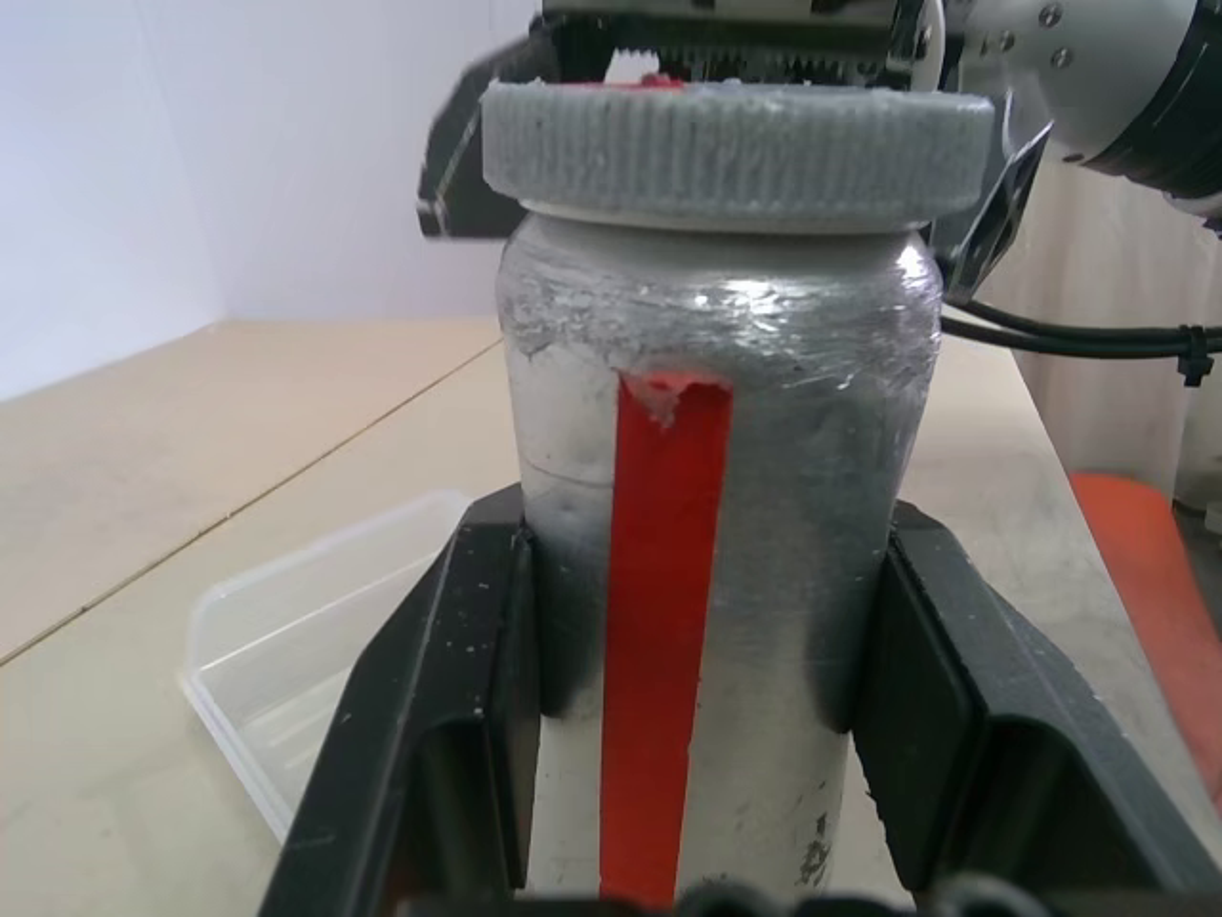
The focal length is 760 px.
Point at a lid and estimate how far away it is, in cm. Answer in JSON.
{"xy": [736, 149], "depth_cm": 5.8}
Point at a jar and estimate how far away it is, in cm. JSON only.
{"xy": [711, 554], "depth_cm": 6.7}
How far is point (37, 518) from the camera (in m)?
0.40
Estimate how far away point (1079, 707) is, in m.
0.06
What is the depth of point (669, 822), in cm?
8.2
